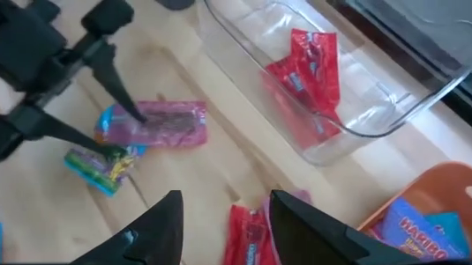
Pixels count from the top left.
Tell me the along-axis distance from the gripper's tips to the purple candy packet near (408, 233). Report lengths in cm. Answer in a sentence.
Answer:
The fingertips would draw level with the purple candy packet near (408, 233) after a forward move of 12.3 cm.
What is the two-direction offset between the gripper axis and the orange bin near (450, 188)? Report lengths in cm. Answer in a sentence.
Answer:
To line the gripper up with the orange bin near (450, 188) in its own frame, it should move 22.4 cm to the right and 7.0 cm down.
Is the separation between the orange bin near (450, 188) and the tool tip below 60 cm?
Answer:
yes
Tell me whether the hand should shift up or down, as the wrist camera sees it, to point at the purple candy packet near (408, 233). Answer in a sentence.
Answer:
In image space, the end effector points at the purple candy packet near (408, 233) after moving down.
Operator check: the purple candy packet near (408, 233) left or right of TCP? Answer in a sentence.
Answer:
Measured against the claw, the purple candy packet near (408, 233) lies right.
